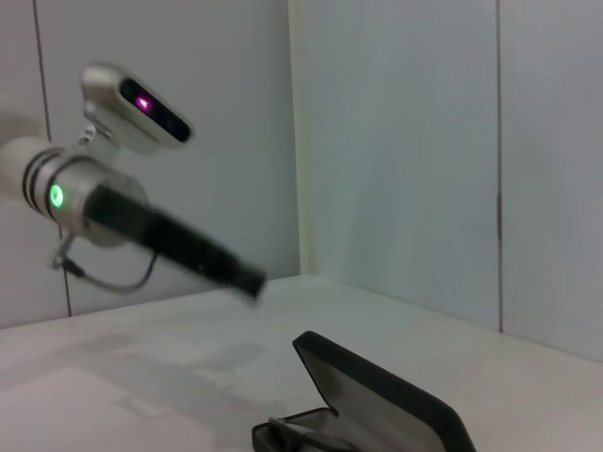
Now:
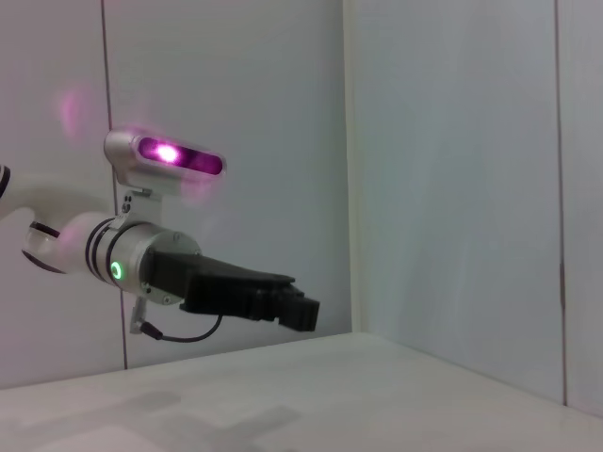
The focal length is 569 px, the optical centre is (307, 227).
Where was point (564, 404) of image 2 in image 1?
[500, 331]
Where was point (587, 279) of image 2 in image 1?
[522, 210]
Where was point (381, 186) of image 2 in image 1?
[327, 128]
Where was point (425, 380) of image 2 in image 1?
[371, 315]
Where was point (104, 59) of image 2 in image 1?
out of view
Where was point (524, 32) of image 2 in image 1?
out of view
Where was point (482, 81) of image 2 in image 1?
[426, 15]
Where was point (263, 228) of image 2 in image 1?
[209, 171]
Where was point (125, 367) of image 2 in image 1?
[69, 314]
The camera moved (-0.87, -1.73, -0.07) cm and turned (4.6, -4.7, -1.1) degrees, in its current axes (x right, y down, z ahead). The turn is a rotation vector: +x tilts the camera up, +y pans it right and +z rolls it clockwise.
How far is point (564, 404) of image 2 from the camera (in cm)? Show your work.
Match in image 1: (500, 331)
Lens distortion: small
With the camera's turn undone = (500, 331) rotated by (-4.6, 4.7, 1.1) degrees = (555, 388)
Shift in y = 388 - 404 = -16 px
Pixels from centre = 388 - 227 = 161 px
Depth = (focal length * move down - pixels from centre * move ahead) / shift = (569 * (-1.73) - 161 * (-0.07)) / (-16) = (-984.37 - (-11.27)) / (-16) = -973.1 / (-16) = 60.8 cm
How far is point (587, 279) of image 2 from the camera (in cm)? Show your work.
Match in image 1: (522, 210)
Lens distortion: small
With the camera's turn undone = (522, 210) rotated by (-4.6, 4.7, 1.1) degrees = (577, 261)
Shift in y = 261 - 279 = -18 px
Pixels from centre = 261 - 227 = 34 px
Depth = (focal length * move down - pixels from centre * move ahead) / shift = (569 * (-1.73) - 34 * (-0.07)) / (-18) = (-984.37 - (-2.38)) / (-18) = -981.99 / (-18) = 54.6 cm
